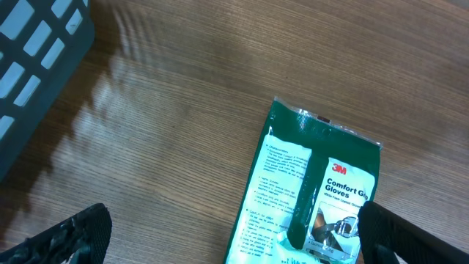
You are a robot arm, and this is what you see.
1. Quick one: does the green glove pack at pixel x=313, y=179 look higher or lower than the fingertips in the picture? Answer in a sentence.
The green glove pack at pixel x=313, y=179 is higher in the picture.
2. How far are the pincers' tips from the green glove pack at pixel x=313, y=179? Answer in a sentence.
Measured from the fingertips, the green glove pack at pixel x=313, y=179 is 165mm away.
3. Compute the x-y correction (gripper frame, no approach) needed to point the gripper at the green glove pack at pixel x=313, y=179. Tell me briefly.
Go 79mm to the right and 76mm down.
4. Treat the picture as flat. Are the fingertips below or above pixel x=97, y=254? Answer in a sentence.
In the picture, the fingertips are above pixel x=97, y=254.
